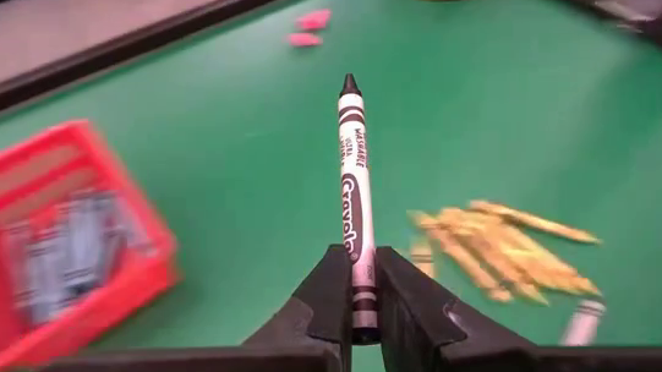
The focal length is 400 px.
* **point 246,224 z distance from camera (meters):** 0.320
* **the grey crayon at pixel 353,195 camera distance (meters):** 0.109
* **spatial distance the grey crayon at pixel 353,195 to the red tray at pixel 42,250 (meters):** 0.288
